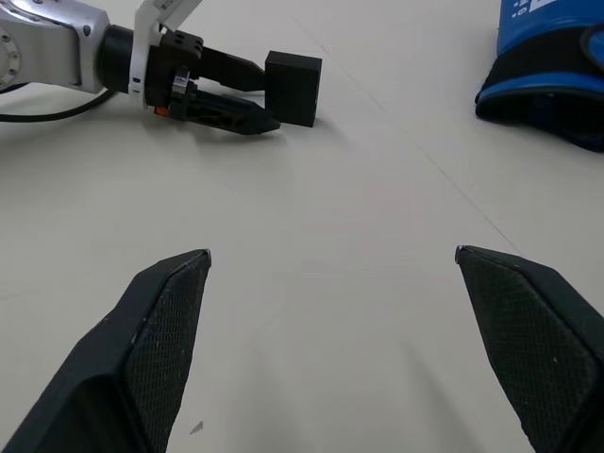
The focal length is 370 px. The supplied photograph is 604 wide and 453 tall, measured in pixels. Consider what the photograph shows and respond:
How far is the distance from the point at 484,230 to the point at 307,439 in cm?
19.0

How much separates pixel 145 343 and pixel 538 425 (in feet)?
0.24

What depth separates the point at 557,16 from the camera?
0.34 m

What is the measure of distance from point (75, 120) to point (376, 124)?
0.852 feet

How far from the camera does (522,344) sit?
0.07 metres

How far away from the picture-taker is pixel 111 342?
0.199ft

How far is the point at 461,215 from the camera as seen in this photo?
278mm

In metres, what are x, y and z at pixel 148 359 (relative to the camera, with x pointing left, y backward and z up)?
(0.026, -0.064, -0.023)

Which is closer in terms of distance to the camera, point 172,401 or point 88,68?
point 172,401

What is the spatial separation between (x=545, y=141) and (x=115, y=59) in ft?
1.24

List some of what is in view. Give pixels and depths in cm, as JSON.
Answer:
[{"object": "box", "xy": [294, 87], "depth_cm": 29.7}]

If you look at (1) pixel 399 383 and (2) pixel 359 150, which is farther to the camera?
(2) pixel 359 150

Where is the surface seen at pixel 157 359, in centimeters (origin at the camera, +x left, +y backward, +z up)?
(2.6, -6.7, -2.4)

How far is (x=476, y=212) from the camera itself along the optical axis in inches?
11.04

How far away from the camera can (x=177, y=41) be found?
10.55 inches

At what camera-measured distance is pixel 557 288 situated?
0.235 feet

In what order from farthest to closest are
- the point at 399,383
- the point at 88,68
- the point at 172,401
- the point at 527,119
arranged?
the point at 527,119 → the point at 88,68 → the point at 399,383 → the point at 172,401

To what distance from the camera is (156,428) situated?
0.07 meters
